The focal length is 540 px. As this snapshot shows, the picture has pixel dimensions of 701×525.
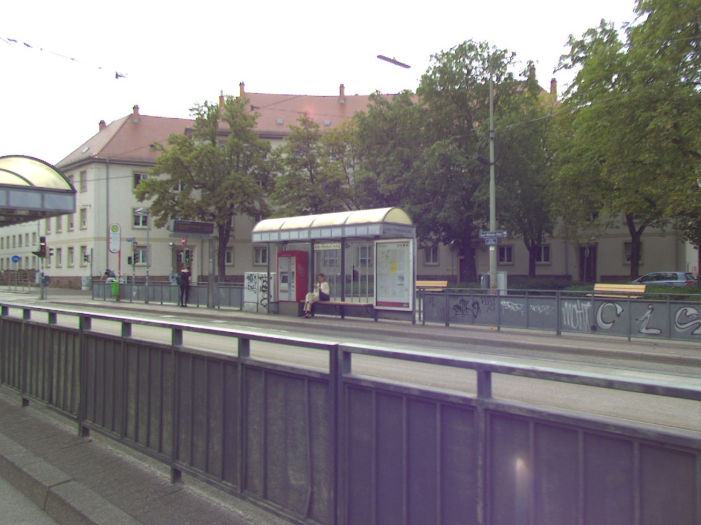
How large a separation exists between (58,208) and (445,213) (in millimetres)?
19564

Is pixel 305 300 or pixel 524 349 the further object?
pixel 305 300

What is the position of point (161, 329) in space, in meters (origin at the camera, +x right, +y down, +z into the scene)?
(-4.98, 1.71, 14.33)

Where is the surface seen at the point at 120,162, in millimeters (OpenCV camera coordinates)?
(-18522, -7850, 43862)

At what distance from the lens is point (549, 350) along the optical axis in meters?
9.38

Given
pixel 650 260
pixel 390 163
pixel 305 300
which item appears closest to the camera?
pixel 305 300

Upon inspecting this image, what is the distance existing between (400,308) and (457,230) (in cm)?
1306

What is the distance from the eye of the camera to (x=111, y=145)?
4564 cm

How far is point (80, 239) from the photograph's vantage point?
45.1 m

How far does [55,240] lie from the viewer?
160ft

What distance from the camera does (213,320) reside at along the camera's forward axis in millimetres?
16468

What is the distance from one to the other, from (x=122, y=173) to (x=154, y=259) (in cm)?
727

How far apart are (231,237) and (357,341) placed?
34.0 meters

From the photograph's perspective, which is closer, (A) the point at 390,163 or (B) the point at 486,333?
(B) the point at 486,333

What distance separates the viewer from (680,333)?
32.2 feet

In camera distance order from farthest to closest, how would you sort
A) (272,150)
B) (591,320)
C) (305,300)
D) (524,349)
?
(272,150) > (305,300) > (591,320) > (524,349)

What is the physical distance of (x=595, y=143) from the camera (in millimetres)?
22366

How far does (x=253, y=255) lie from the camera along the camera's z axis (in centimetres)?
4760

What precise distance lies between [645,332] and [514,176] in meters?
16.9

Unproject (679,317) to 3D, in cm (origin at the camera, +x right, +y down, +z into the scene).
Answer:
(615, 100, 981)

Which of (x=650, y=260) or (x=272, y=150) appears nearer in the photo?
(x=650, y=260)

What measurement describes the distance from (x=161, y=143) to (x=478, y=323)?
137 feet

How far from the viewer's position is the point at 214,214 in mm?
46901
